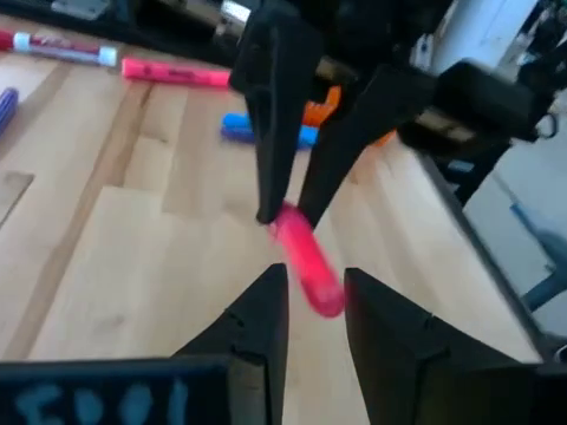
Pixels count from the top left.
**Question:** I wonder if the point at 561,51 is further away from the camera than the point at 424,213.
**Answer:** yes

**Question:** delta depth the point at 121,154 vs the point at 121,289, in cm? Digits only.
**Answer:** 9.0

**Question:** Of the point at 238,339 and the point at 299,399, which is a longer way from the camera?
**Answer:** point at 299,399

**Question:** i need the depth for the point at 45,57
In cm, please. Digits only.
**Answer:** 38.2

